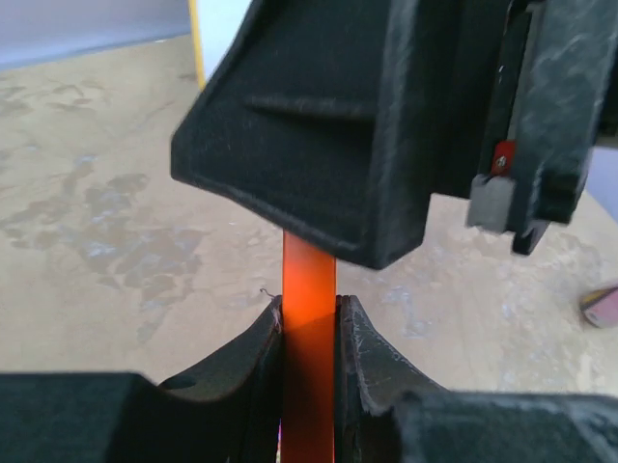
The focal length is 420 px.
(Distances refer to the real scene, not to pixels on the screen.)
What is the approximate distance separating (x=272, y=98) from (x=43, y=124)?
43.8 cm

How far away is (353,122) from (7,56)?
1.788ft

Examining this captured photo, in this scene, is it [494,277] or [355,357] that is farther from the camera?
[494,277]

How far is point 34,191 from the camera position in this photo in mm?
402

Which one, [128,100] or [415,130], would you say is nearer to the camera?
[415,130]

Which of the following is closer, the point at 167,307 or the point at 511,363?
the point at 167,307

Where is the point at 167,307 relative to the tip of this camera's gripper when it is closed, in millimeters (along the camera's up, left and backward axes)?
(-40, 127, -224)

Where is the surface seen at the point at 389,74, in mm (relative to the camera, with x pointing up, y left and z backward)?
(23, -12, -60)

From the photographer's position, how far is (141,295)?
373 mm

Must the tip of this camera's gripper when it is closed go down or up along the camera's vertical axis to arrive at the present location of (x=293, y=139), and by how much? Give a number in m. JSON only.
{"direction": "up", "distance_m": 0.046}

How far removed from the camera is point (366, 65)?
7.6 cm

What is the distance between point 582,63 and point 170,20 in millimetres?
576

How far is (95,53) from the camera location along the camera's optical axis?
0.49m

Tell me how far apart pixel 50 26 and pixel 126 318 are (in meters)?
0.34

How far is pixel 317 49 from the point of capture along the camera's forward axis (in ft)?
0.27

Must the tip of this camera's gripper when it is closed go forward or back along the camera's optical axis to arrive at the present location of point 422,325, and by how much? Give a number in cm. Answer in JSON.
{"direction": "forward", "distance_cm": 25.7}

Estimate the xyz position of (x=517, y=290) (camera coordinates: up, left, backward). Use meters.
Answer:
(-0.066, -0.233, -0.444)

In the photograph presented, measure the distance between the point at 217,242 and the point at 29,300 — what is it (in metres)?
0.16

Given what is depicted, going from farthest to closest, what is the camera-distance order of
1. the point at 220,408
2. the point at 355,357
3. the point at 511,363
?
the point at 511,363 → the point at 355,357 → the point at 220,408

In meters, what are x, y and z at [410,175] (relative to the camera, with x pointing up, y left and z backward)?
(0.009, -0.017, -0.068)

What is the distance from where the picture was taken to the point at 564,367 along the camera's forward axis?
410 mm

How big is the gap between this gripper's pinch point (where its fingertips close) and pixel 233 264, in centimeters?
26.5

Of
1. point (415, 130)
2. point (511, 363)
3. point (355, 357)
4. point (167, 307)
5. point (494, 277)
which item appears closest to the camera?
point (415, 130)

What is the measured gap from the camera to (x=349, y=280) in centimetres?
41.5

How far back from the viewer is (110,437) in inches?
1.26

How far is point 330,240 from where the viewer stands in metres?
0.07

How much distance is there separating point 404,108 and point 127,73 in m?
0.51
